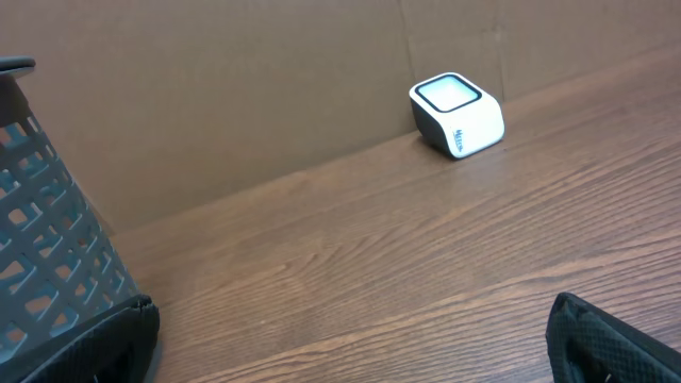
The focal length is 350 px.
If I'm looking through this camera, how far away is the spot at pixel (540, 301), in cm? 26 centimeters
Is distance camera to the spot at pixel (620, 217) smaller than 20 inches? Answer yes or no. yes
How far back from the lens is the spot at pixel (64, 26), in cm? 51 centimeters
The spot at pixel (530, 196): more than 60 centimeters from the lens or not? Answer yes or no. no
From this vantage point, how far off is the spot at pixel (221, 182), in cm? 65 centimeters
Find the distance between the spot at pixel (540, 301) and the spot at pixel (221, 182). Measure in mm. 550 millimeters
